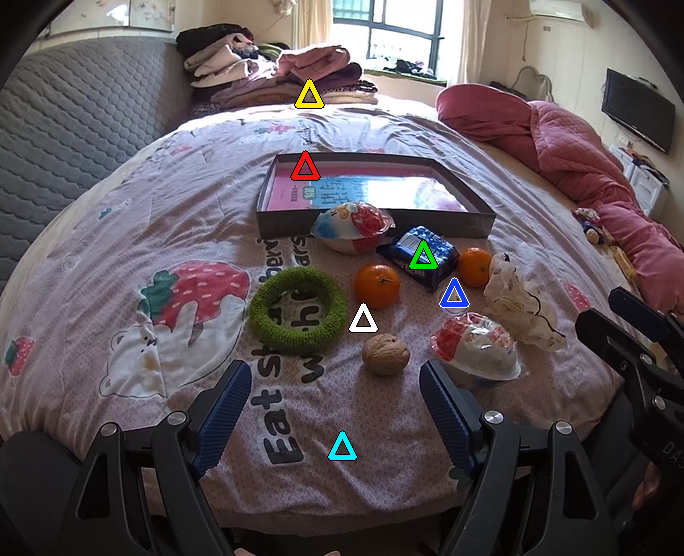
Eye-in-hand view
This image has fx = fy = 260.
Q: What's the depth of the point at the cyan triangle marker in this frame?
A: Roughly 15.1 centimeters
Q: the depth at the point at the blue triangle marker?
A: Roughly 24.0 centimeters
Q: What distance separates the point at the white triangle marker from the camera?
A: Roughly 21.9 centimeters
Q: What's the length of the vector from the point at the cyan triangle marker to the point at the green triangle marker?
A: Roughly 18.1 centimeters
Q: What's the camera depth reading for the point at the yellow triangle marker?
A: Roughly 103.6 centimeters
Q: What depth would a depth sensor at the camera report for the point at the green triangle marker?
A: Roughly 24.0 centimeters
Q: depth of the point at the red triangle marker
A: Roughly 43.4 centimeters
